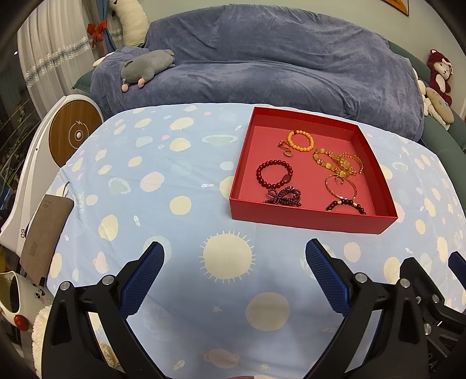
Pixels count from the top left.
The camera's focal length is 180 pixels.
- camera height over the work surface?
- 8.6 in
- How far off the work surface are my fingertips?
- 3.7 in
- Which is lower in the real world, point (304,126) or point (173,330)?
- point (173,330)
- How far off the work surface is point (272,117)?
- 1.2 in
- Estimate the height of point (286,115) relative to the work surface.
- 1.6 in
